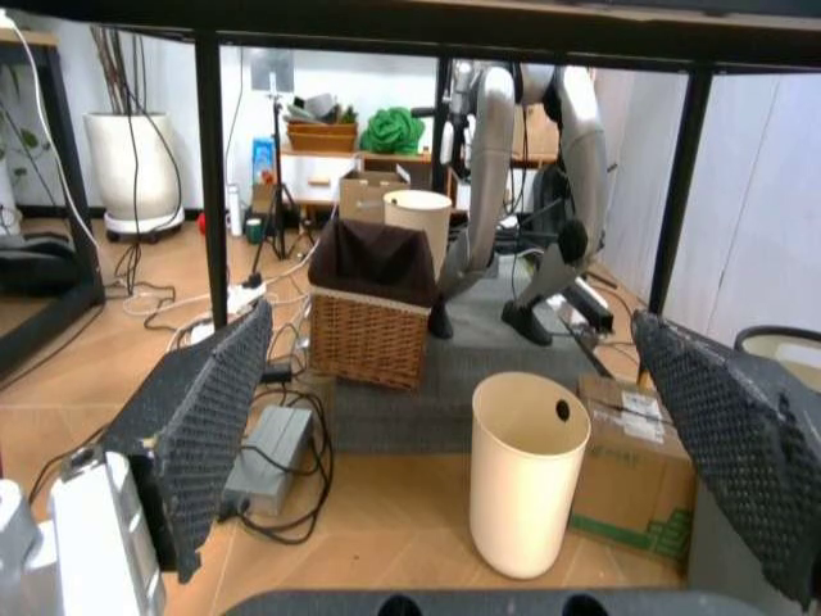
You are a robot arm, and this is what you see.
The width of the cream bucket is 196 millimeters.
